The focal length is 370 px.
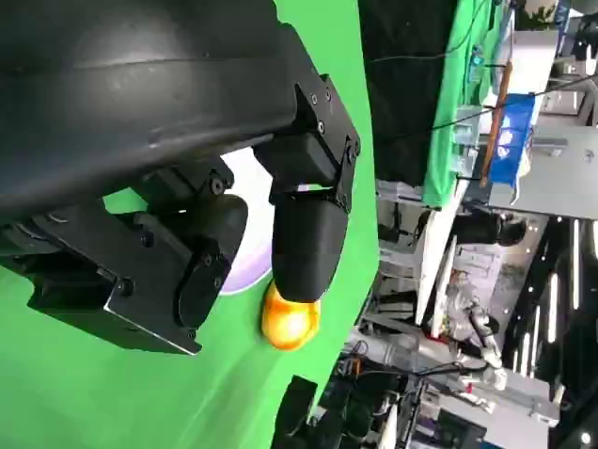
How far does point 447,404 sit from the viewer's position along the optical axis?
328.3 centimetres

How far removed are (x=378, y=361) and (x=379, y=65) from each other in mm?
2627

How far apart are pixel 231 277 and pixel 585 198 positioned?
1.533 meters

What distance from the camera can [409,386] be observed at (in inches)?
121.01

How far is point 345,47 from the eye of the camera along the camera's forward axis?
0.480 m

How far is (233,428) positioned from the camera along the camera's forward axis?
415mm

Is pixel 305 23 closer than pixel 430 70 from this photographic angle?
Yes

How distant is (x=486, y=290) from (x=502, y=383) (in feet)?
8.085

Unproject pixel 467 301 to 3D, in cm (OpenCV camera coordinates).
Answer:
(133.5, 61.3, 289.8)

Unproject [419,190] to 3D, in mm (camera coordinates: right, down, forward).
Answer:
(359, -101, 1097)

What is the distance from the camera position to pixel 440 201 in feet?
3.526

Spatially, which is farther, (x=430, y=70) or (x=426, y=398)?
(x=426, y=398)

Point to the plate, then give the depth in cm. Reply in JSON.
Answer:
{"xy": [254, 253], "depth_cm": 37.3}

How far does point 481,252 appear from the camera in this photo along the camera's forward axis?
188.18 inches

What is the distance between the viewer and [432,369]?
109.99 inches

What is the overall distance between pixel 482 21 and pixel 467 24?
20.4 centimetres

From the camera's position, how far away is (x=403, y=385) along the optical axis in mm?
3084

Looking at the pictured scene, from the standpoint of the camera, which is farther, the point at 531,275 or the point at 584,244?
the point at 531,275
